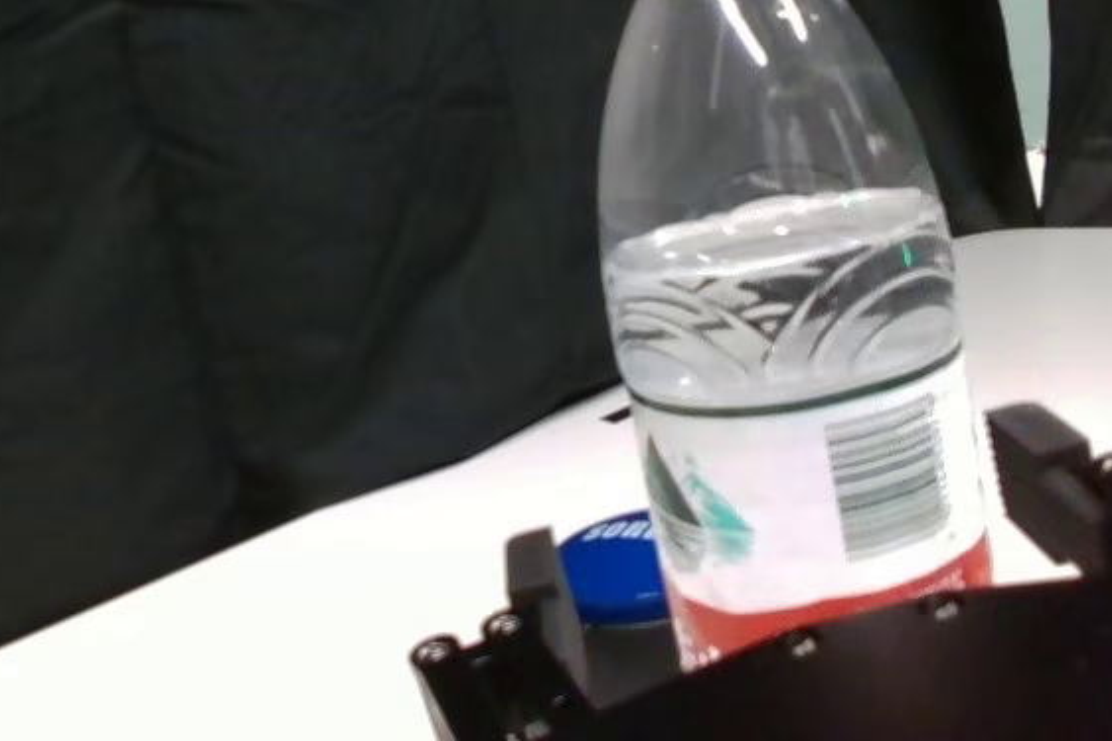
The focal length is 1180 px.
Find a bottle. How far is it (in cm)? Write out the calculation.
Pixel: (779, 346)
Edges: (600, 261), (936, 189)
Size in pixels = √((936 - 600)² + (261 - 189)²) = 344 px
True size ≈ 6.1 cm
Distance = focal length · true size / size in pixels = 1180 · 6.1 / 344 = 20.9 cm
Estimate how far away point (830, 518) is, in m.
0.206
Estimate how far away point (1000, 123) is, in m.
0.793
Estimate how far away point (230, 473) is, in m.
0.573
